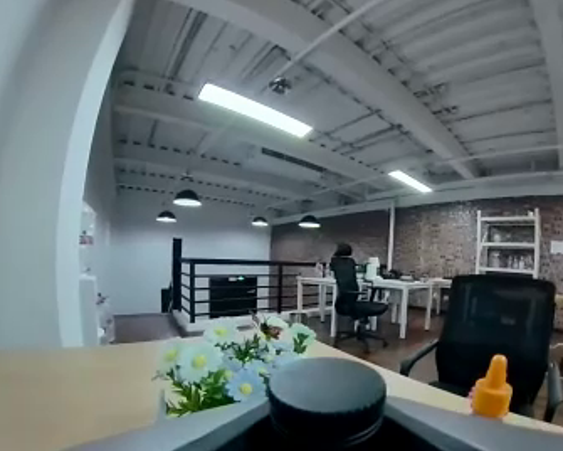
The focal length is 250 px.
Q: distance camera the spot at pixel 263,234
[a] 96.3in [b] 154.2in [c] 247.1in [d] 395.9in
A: [c]
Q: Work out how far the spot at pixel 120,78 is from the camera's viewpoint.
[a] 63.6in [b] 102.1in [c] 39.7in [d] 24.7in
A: [b]
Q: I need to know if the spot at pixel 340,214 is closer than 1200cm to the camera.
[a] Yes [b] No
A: [a]
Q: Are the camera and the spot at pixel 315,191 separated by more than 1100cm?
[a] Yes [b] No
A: [b]
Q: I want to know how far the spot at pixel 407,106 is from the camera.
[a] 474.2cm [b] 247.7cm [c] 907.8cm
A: [b]
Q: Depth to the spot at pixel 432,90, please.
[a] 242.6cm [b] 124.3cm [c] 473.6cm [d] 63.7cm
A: [a]
